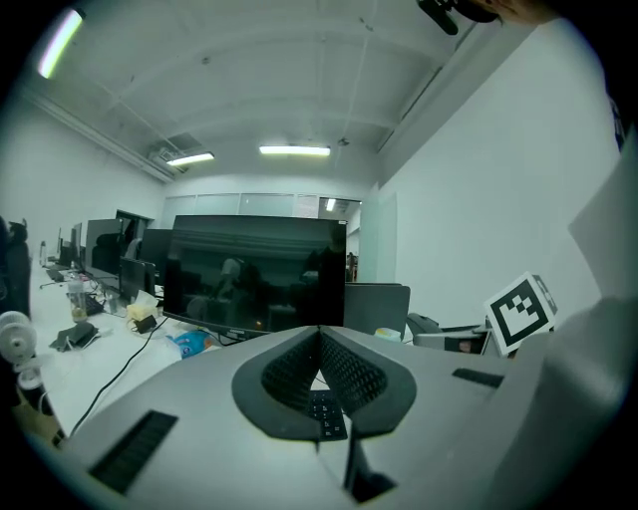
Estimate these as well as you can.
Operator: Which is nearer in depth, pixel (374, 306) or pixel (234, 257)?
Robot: Pixel (234, 257) sits closer.
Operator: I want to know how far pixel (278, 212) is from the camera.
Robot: That's 11.4 ft.
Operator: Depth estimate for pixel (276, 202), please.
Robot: Close to 11.4 ft.
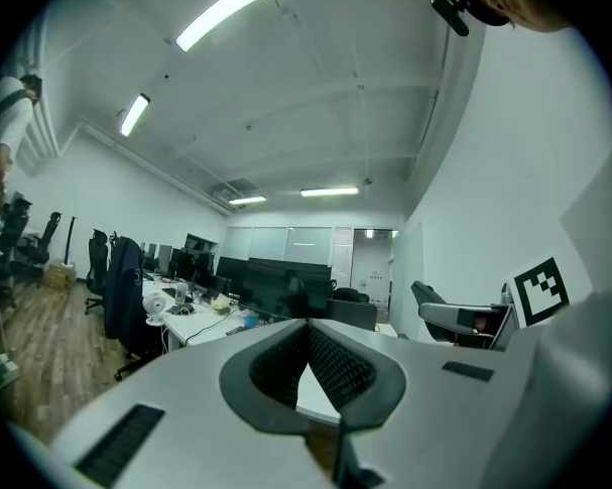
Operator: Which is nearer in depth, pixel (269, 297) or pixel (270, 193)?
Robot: Pixel (269, 297) sits closer.
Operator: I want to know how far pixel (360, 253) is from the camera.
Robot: That's 13.1 ft.
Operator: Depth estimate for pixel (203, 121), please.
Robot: Close to 7.9 ft.
